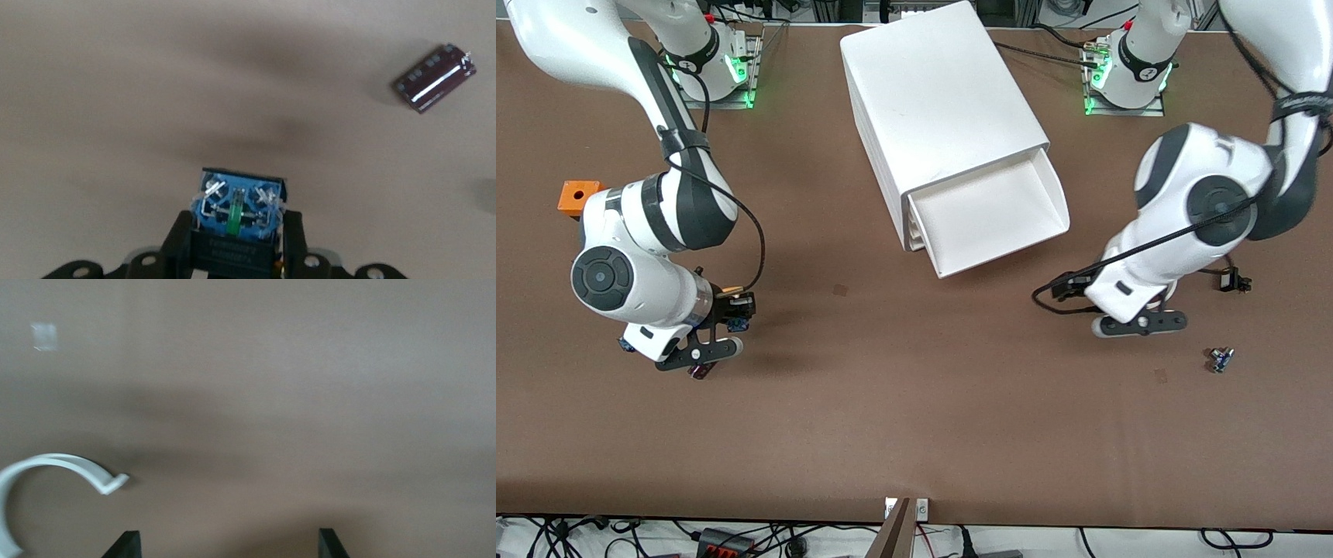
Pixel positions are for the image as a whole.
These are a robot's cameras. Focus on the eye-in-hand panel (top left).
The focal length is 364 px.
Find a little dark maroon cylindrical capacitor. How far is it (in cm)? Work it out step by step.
Location: (435, 77)
Opposite edges: (403, 100), (465, 52)
Size in the image = √((465 - 403)² + (100 - 52)²) = 78 px
Physical size ≈ 5.5 cm
Depth = focal length × physical size / size in the image = 364 × 5.5 / 78 = 25.7 cm
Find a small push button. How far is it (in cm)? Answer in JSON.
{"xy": [237, 224], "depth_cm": 14.2}
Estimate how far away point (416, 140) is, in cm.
30.4
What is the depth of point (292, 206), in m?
0.33
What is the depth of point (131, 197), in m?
0.34
